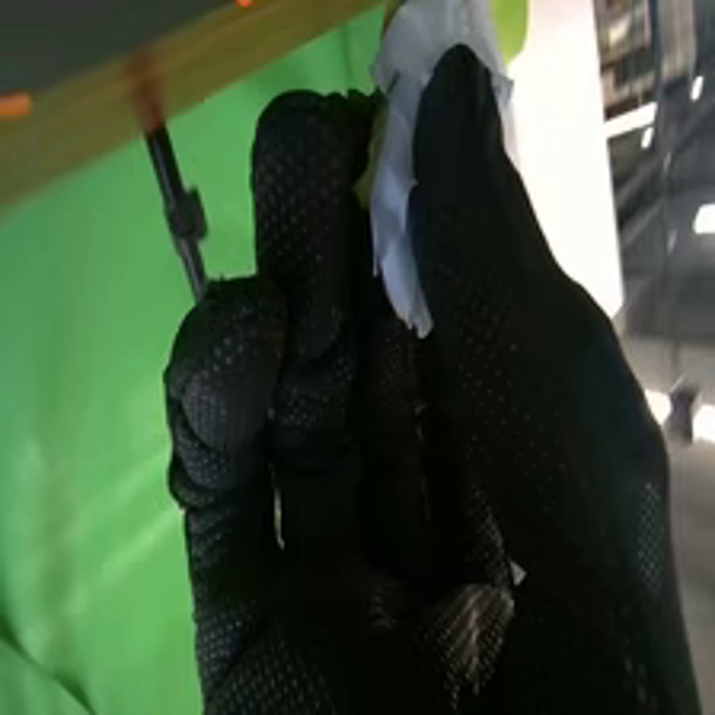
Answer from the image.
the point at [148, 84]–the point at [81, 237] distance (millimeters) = 1024
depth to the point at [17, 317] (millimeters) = 1002
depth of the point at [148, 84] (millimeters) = 288
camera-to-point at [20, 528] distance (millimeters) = 1022
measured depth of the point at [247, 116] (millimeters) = 1214
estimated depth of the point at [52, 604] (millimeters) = 1072
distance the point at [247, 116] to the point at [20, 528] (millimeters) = 958
